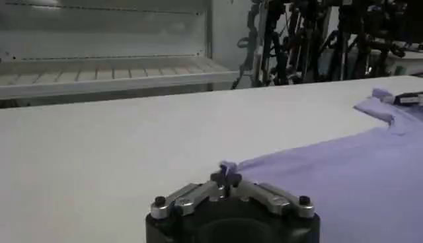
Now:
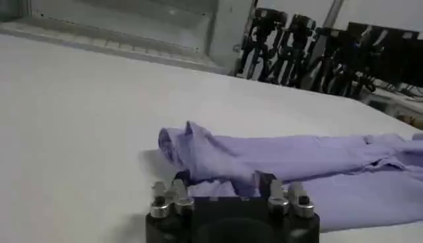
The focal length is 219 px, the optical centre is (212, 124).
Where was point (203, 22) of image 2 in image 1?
[198, 22]
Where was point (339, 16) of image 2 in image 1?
out of view
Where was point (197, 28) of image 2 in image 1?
[192, 31]
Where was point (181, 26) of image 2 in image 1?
[175, 32]
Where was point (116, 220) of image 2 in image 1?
out of view
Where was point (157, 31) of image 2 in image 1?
[149, 44]
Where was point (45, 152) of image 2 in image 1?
out of view
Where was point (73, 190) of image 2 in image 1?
out of view
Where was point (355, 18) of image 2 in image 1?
out of view
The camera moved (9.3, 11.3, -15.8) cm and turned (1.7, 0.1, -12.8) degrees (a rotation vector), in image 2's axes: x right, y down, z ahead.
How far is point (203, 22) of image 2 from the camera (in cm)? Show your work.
In image 1: (198, 22)
Lens distortion: small
Corrected for the turn = (198, 22) rotated by (-1.7, -0.1, 12.8) degrees = (220, 29)
Shift in x = 220 - 203 = 17 px
Pixels from centre = 220 - 212 = 8 px
Depth = (focal length × move right - pixels from centre × move ahead) / shift = (219 × 9.3 - 8 × (-15.8)) / 17 = (2036.7 - (-126.4)) / 17 = 2163.1 / 17 = 127.2 cm
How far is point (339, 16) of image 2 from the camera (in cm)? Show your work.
In image 1: out of view, so can't triangulate
Depth by eye ≈ 181.5 cm
